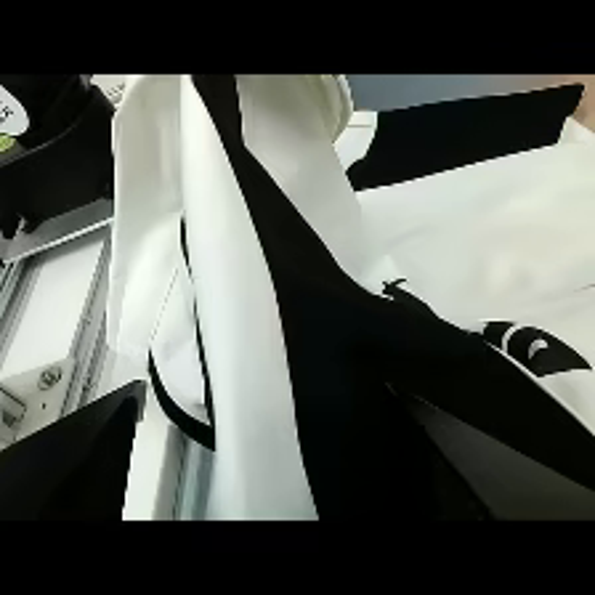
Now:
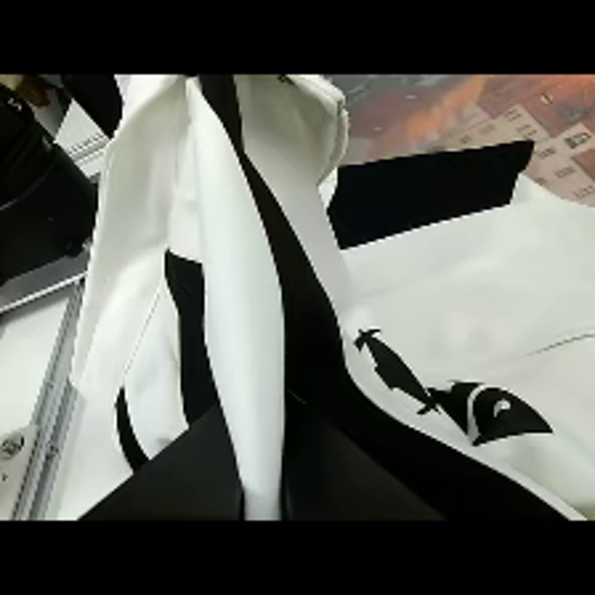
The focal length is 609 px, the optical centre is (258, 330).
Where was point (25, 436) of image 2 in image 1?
[62, 370]
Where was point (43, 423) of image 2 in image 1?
[81, 357]
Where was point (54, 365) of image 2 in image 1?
[91, 301]
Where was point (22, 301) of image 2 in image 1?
[57, 242]
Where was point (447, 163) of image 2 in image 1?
[491, 106]
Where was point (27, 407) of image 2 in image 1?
[65, 342]
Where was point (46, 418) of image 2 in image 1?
[83, 352]
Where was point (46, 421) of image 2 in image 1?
[83, 355]
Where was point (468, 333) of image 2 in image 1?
[505, 274]
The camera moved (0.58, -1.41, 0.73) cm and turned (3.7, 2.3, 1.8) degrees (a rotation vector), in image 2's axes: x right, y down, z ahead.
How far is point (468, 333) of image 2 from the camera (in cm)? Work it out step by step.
In image 1: (505, 274)
Lens distortion: small
With the camera's turn undone = (505, 274) rotated by (-3.7, -2.3, -1.8) degrees = (475, 307)
Shift in y = 307 - 333 = -26 px
Pixels from centre = 307 - 330 = -23 px
Depth = (focal length · move down - pixels from centre · move ahead) / shift = (609 · (-1.41) - (-23) · 0.73) / (-26) = (-858.69 - (-16.79)) / (-26) = -841.9 / (-26) = 32.4 cm
